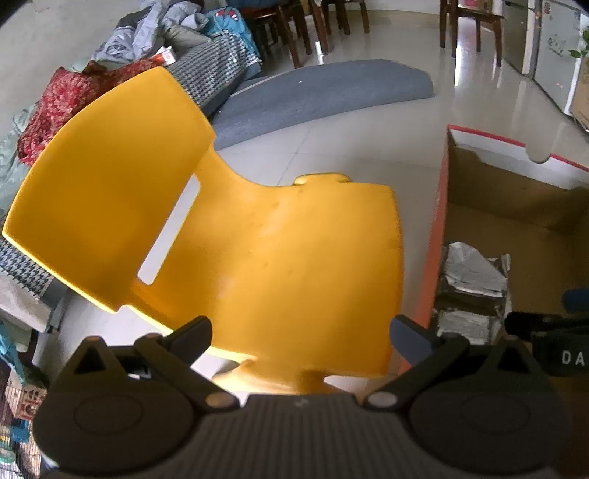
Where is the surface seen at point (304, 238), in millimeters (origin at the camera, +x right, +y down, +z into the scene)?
(4, -19, 353)

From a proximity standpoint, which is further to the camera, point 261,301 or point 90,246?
point 261,301

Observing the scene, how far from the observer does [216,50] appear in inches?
38.89

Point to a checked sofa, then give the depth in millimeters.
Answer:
[210,74], 996 millimeters

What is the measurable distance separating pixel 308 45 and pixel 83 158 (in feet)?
6.40

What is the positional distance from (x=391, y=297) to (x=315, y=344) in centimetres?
9.4

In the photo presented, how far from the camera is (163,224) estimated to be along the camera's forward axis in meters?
0.32

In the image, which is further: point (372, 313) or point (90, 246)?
point (372, 313)

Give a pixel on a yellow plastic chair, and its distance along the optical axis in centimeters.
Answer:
(258, 258), 35.8 centimeters

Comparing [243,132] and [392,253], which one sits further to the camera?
[243,132]

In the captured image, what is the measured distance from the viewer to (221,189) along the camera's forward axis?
1.281 ft

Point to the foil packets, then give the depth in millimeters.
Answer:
(471, 284), 237 millimeters

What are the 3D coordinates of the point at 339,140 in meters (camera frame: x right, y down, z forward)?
(0.130, -0.385, 0.879)

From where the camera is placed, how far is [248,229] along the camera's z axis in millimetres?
391

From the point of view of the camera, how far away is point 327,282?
310 millimetres

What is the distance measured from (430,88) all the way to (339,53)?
0.93 meters

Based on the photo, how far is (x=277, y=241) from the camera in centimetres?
36.4

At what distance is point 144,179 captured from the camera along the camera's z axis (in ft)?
0.90

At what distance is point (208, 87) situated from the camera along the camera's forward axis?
3.323ft

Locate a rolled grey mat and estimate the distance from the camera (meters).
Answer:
[320,92], 0.948 meters

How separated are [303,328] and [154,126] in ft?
0.97
